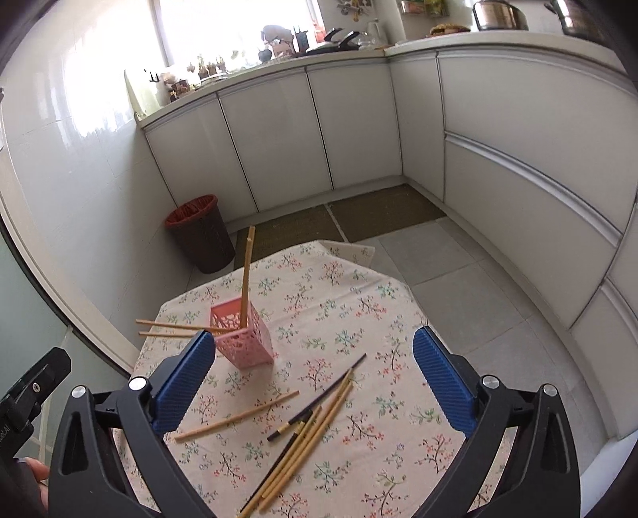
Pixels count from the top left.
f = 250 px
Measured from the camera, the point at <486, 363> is 0.500 meters away.
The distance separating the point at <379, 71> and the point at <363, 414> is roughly 1.274 meters.
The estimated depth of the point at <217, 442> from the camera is 0.285 meters.
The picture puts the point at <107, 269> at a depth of 0.553 meters.
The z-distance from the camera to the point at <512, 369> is 0.455 meters.
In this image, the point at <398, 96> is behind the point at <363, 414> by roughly 0.628 meters.
